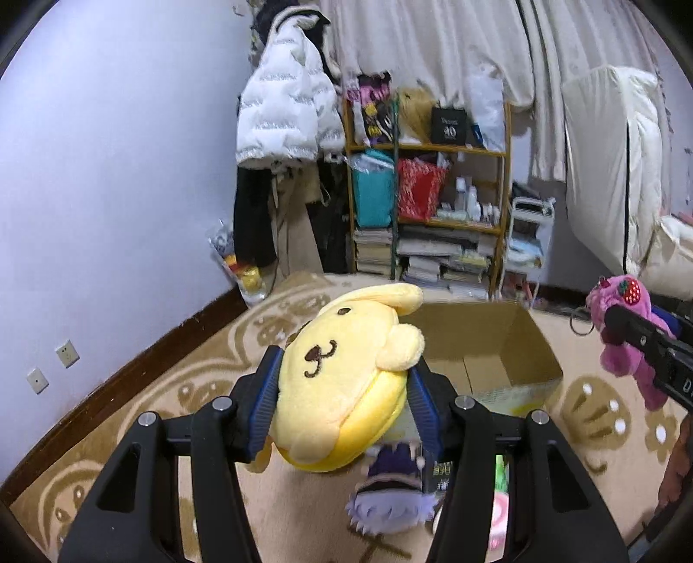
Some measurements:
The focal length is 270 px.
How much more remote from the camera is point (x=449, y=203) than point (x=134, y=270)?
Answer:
around 300 mm
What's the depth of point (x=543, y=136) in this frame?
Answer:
around 786 mm
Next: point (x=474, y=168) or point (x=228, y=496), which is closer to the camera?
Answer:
point (x=228, y=496)
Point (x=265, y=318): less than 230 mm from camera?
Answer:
no
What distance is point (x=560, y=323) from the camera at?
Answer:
around 436 mm
